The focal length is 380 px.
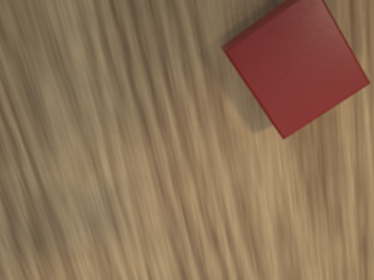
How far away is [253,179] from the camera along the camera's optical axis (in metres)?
0.229

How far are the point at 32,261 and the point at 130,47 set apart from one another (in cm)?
15.2

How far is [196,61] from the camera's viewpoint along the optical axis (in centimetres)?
21.0

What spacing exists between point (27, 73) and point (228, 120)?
0.113 meters

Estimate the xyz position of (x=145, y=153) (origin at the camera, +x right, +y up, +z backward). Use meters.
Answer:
(-0.024, -0.008, -0.226)

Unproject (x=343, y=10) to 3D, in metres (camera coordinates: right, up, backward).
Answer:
(0.082, 0.068, -0.199)

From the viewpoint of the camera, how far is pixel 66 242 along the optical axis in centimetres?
24.6

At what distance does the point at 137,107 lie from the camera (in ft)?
0.716

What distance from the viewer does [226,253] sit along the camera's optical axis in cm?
24.5

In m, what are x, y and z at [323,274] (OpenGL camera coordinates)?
(0.091, -0.089, -0.249)

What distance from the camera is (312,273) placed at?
24.9 centimetres

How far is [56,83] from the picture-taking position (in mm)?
215

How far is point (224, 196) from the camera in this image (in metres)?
0.233

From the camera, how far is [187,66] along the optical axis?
0.691 ft
